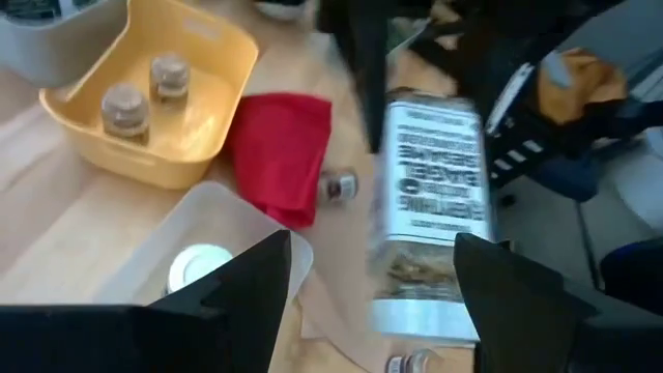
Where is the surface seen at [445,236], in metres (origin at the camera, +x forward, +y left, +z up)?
(0.123, -0.041, -0.017)

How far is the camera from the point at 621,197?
259.5 centimetres

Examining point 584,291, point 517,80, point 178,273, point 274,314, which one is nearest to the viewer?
point 584,291

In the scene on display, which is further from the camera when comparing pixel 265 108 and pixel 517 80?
pixel 517 80

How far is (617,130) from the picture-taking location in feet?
2.370

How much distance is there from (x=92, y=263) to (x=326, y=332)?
0.228m

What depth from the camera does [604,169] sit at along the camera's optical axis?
2584 mm

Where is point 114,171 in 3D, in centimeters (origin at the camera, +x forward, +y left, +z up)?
(32.7, 21.6, 1.8)

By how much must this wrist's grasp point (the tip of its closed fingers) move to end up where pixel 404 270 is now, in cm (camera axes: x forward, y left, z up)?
(0.8, -1.4, -0.9)

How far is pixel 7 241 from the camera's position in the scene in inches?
10.86

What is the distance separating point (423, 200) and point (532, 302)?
6.3 centimetres

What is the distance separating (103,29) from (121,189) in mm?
176

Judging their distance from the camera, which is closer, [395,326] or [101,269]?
[395,326]

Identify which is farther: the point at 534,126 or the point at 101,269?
the point at 534,126

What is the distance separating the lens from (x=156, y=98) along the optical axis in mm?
378

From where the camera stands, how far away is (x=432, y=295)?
0.114 metres

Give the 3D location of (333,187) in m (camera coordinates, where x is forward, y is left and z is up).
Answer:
(0.405, 0.002, 0.003)

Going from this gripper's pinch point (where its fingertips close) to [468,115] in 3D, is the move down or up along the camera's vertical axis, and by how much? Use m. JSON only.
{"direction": "up", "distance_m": 0.053}

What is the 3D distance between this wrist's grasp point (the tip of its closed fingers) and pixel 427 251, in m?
0.025

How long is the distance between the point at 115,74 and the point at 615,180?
3.270 meters

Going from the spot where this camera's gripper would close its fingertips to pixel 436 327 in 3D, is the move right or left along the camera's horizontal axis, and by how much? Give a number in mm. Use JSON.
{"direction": "right", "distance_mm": 24}

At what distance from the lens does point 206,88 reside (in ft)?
1.421

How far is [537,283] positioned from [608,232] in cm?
289.3

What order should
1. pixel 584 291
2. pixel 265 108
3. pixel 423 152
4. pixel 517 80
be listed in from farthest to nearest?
pixel 517 80 > pixel 265 108 > pixel 423 152 > pixel 584 291

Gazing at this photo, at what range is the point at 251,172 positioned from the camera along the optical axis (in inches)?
14.00

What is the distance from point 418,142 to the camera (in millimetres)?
140

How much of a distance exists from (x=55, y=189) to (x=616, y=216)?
3180 mm
